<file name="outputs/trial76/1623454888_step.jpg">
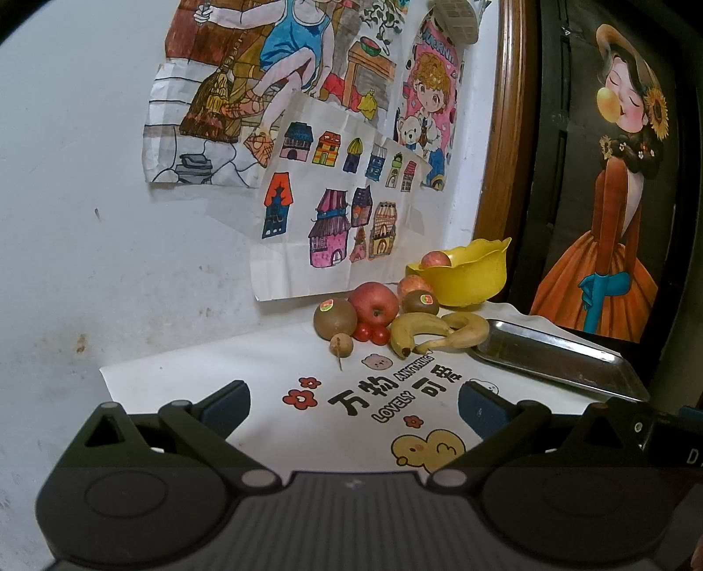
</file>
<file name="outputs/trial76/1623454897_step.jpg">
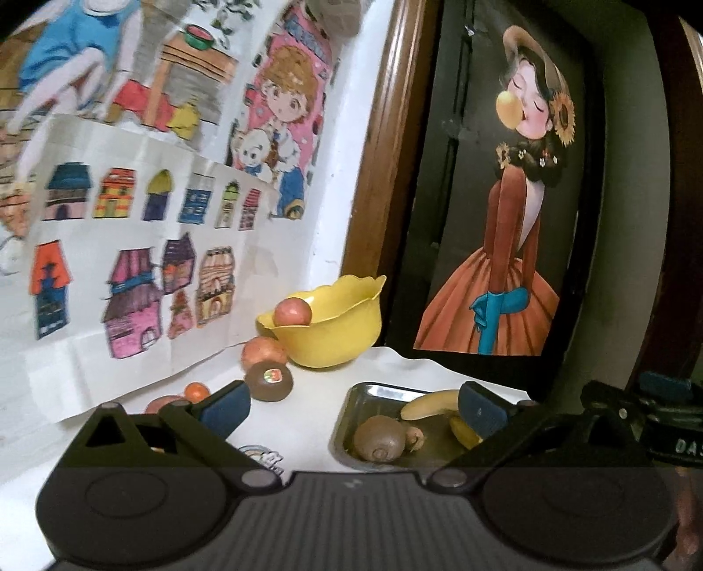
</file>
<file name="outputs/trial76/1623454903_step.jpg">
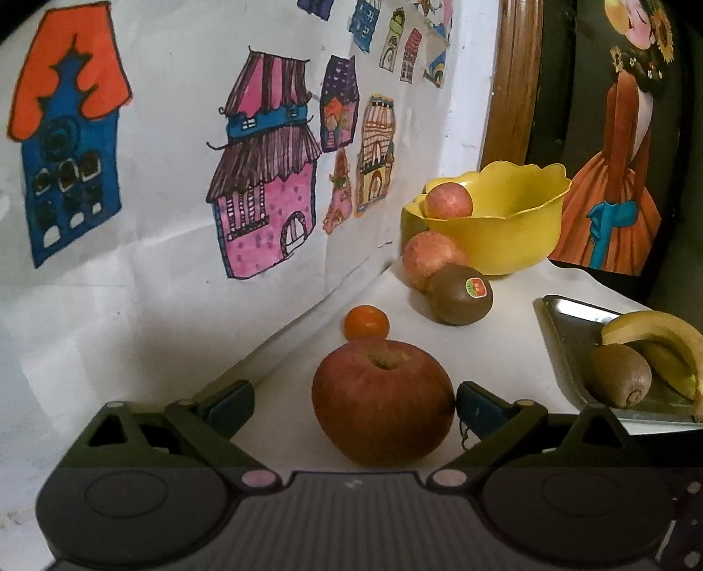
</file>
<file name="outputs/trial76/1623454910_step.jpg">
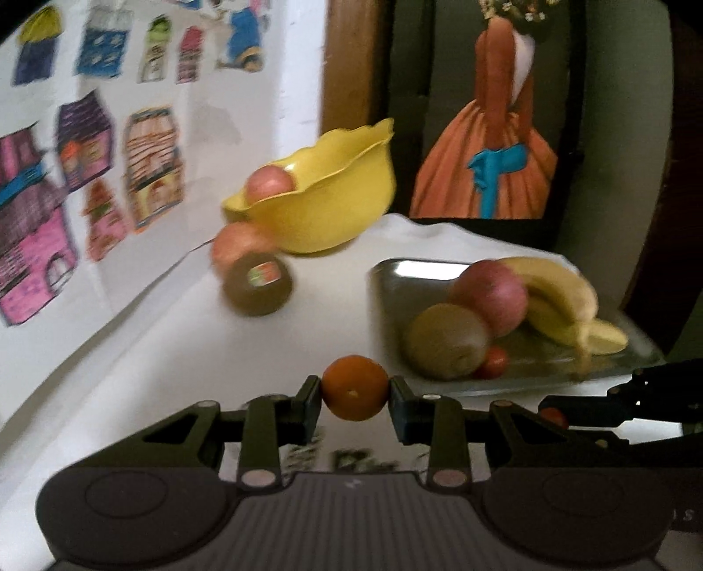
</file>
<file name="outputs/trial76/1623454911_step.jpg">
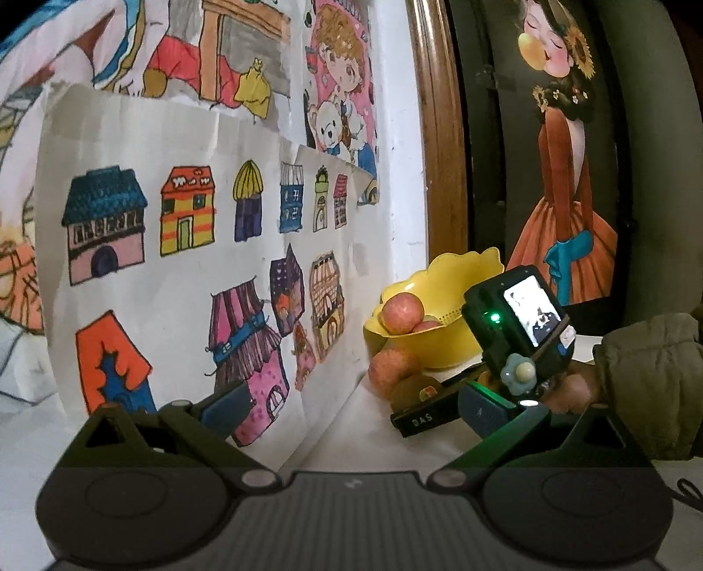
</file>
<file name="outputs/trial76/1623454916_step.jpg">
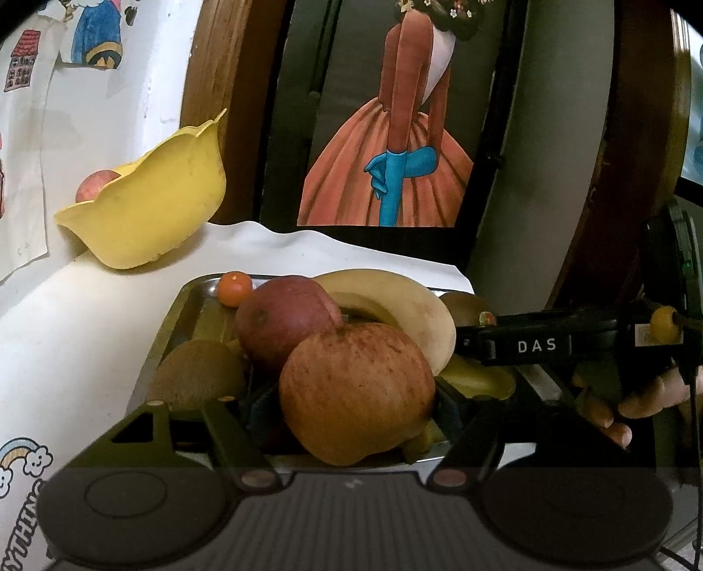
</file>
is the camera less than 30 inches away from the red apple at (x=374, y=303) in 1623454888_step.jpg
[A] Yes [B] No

A

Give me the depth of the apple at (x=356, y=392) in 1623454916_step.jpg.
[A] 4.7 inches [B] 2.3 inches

A

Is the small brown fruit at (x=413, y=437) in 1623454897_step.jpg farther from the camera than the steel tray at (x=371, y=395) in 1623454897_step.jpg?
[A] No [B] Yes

A

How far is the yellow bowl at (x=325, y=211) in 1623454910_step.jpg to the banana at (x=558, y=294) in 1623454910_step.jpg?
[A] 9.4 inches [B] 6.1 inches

A

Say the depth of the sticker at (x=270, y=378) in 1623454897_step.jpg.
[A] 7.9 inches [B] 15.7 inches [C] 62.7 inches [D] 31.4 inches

B

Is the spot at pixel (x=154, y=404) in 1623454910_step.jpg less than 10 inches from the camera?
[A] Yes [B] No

A

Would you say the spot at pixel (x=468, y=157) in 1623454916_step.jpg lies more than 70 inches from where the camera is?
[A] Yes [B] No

B

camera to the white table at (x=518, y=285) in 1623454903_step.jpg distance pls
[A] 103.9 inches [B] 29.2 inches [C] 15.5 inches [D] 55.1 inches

C

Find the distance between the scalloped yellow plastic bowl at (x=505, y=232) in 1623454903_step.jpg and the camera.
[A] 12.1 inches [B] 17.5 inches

A

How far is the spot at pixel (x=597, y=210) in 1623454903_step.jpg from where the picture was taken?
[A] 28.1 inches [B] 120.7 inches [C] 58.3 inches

A

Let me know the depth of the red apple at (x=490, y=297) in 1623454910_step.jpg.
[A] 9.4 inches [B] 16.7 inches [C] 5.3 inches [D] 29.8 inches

A

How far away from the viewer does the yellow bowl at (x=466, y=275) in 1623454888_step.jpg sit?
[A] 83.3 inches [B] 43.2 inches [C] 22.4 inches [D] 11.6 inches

C

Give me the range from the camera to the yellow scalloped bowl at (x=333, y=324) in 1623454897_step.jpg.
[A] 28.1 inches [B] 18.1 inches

B

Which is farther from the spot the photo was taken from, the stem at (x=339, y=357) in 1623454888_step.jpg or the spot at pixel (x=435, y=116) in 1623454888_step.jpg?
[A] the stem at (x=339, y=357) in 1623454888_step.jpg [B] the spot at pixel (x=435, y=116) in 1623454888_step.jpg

B

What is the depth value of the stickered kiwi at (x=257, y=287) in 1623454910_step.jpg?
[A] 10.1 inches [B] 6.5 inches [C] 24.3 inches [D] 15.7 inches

A

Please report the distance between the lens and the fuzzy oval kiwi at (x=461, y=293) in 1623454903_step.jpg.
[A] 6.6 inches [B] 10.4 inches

B

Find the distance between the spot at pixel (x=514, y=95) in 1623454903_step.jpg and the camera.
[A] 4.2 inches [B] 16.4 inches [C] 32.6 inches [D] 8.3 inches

B

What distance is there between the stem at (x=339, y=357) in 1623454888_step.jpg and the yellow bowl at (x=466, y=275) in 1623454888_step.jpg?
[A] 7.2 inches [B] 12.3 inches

B

